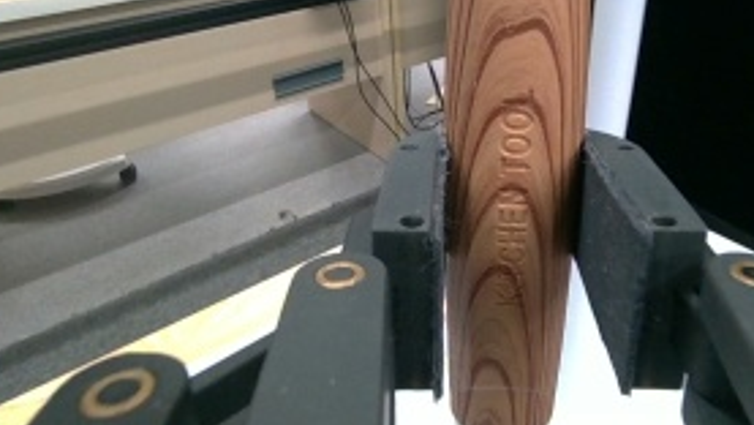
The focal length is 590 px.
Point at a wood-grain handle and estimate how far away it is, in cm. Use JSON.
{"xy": [515, 145], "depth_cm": 9.9}
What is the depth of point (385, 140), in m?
1.905
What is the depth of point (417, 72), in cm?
198.9
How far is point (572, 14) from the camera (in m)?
0.093
